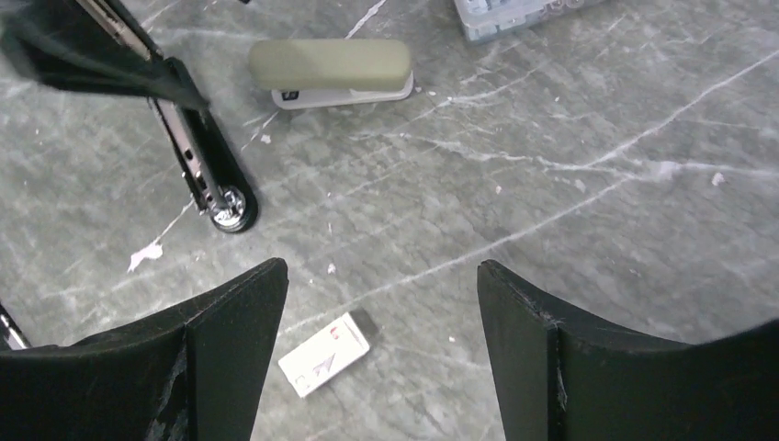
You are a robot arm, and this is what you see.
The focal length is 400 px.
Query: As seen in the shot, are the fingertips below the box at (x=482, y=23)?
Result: yes
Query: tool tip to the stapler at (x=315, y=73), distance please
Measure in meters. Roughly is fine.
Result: ~0.16 m
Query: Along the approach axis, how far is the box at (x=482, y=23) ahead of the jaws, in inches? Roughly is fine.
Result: ~8 in
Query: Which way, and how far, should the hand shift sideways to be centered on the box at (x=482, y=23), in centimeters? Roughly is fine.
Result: right by 6 cm
